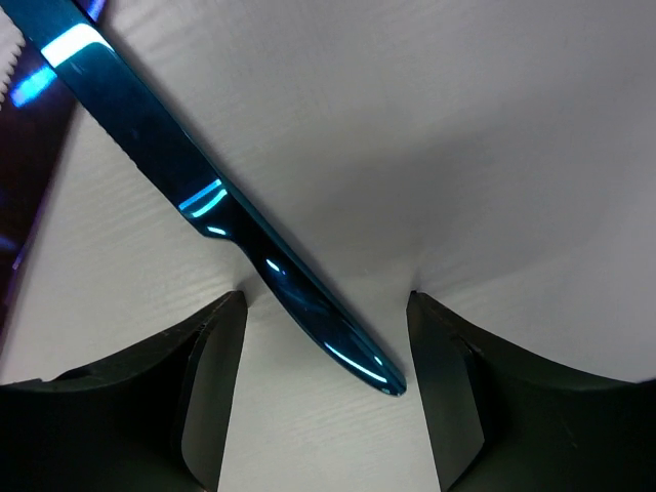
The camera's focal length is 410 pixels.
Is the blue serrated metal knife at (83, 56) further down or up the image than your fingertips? up
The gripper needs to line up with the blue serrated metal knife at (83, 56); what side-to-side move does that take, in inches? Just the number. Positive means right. -2.6
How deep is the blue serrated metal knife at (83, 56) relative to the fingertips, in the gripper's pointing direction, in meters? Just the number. 0.026
